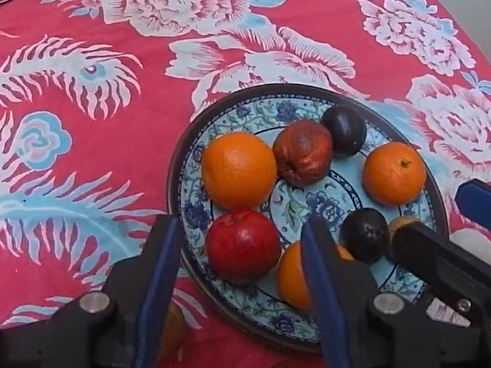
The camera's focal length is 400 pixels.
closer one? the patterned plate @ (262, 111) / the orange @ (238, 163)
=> The orange, I think.
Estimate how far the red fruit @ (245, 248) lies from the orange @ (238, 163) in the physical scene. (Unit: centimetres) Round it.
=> approx 4 cm
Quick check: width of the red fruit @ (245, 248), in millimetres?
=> It measures about 28 mm.
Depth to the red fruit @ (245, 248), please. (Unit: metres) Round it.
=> It's roughly 0.15 m from the lens.
